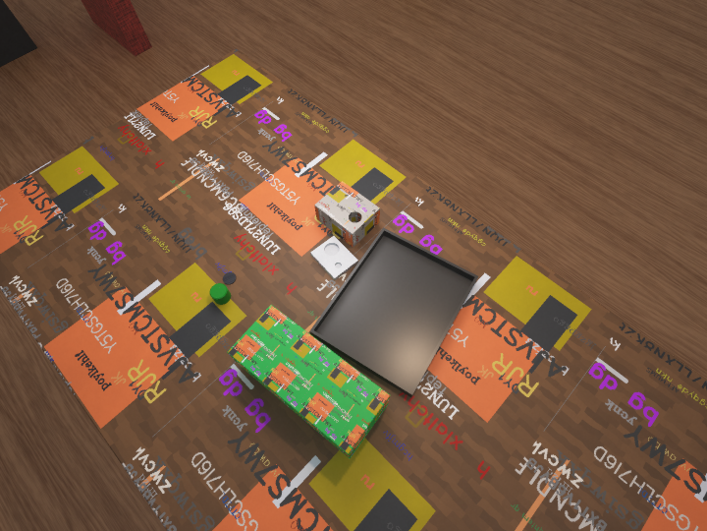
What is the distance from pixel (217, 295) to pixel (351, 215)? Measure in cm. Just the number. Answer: 24.3
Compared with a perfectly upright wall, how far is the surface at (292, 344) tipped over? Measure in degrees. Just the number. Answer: 90
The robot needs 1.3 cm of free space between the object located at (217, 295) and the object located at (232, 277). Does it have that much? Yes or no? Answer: no
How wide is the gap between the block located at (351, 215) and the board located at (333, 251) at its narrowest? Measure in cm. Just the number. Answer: 0.7
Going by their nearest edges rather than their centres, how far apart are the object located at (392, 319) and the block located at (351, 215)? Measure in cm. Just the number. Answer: 1.9
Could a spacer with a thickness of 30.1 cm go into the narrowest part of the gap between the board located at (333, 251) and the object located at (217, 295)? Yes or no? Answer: no
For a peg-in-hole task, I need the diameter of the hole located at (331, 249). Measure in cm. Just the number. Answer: 2.5
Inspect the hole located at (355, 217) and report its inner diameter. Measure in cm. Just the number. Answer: 2.2
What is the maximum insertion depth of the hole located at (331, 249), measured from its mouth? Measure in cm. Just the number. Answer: 0.7
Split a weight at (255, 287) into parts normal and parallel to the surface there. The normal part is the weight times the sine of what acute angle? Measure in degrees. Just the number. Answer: 90
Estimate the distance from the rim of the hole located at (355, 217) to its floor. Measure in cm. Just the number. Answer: 2.7
